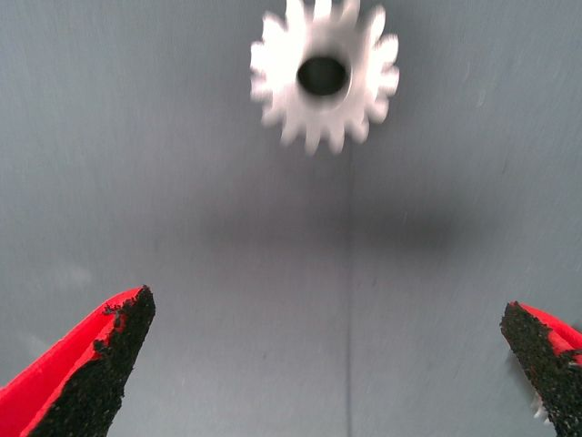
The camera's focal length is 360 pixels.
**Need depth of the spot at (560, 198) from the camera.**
Somewhere near 14.2 centimeters.

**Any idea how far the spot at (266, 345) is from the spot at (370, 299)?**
approx 5.9 centimeters

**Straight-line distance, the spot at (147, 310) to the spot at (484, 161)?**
My estimate is 12.8 centimeters.

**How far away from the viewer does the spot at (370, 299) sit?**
It's 16.7 centimeters away.

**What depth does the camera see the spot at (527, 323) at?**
8.6 centimeters or so.

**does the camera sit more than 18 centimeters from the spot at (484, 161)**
No

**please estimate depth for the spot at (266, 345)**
The depth is 18.3 centimeters.

